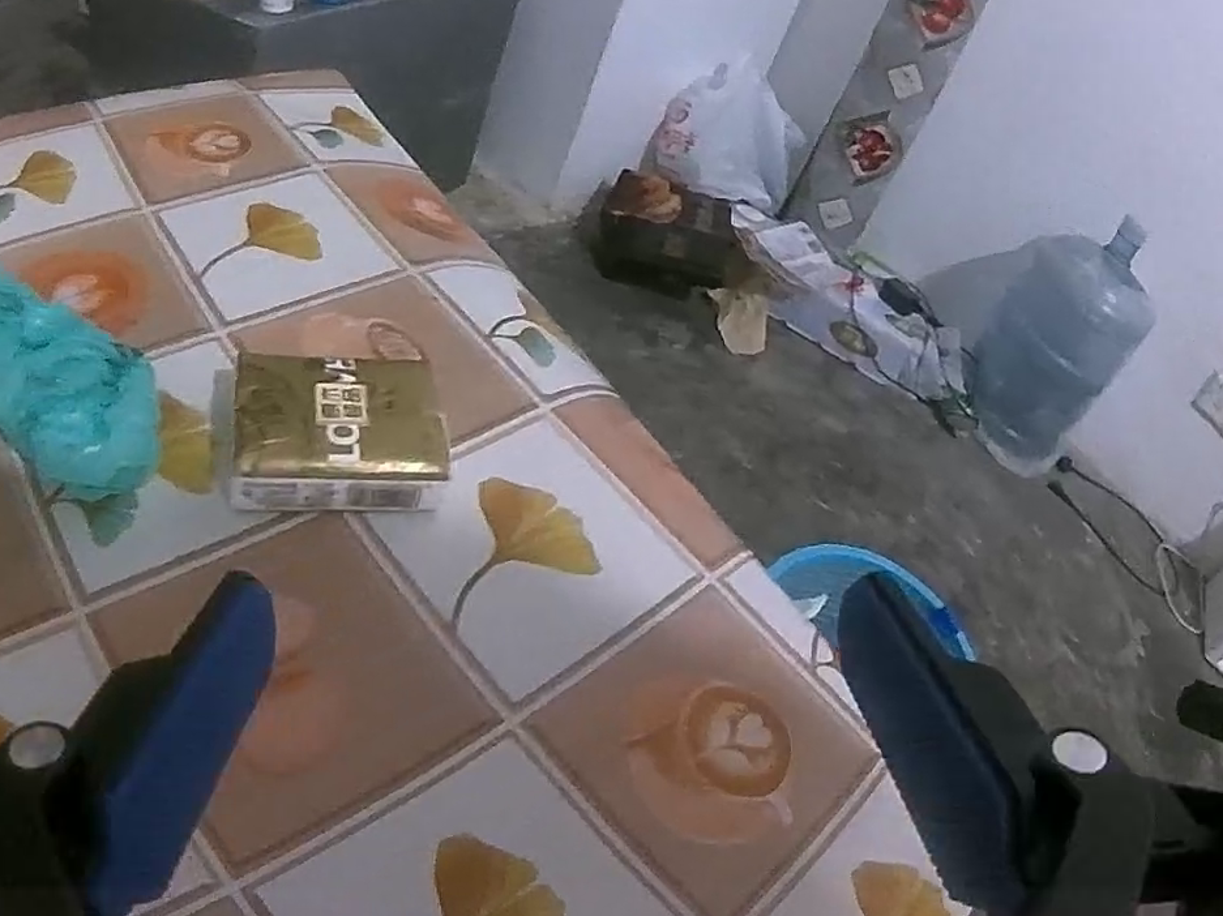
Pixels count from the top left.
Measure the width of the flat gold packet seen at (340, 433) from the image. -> 7.4 cm
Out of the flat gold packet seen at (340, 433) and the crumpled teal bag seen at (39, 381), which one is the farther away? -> the flat gold packet
